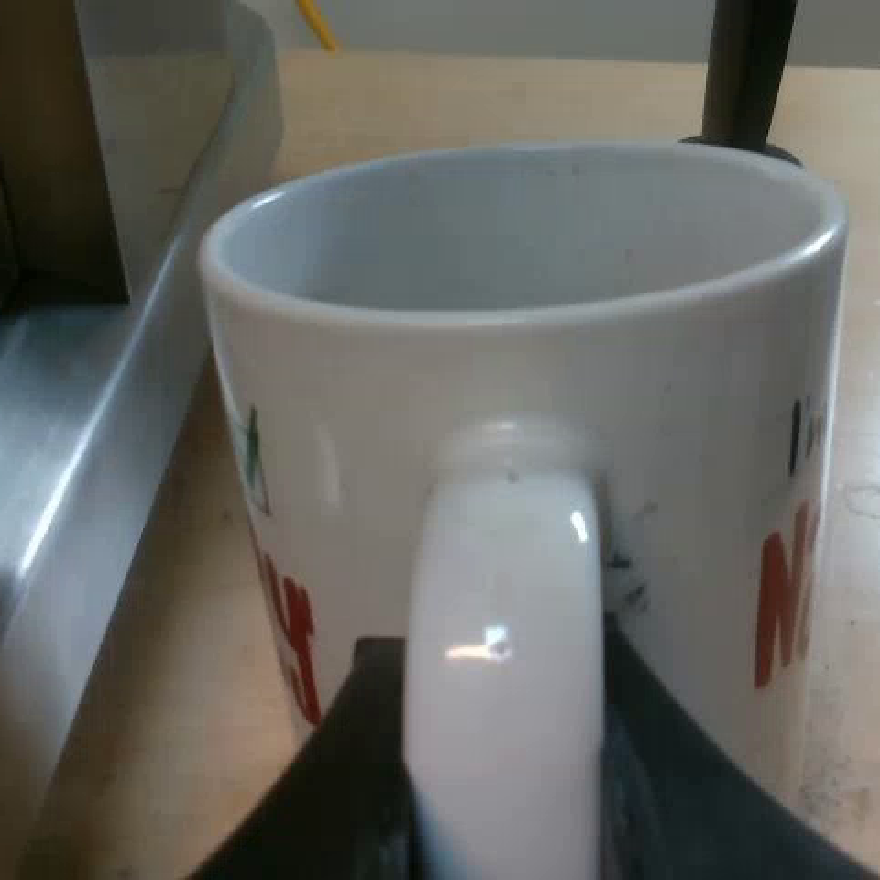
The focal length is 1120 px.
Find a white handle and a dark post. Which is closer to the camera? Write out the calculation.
White handle: at (501, 624), depth ≈ 9.2 cm
Dark post: at (743, 74), depth ≈ 37.2 cm
Compare the depths: 9.2 < 37.2
Answer: white handle
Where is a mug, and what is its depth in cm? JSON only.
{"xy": [525, 349], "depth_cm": 11.7}
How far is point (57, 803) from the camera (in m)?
0.185
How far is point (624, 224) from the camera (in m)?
0.176
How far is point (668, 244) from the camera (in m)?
0.174
